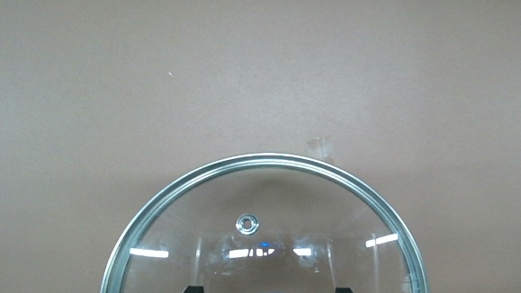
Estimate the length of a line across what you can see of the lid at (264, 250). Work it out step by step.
Physical size ≈ 16.0 cm
Opposite edges: (114, 249), (419, 253)
Apparent size = √((419 - 114)² + (253 - 249)²) = 305 px
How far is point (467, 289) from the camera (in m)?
0.352
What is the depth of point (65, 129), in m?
0.324
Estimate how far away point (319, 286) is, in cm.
33.2
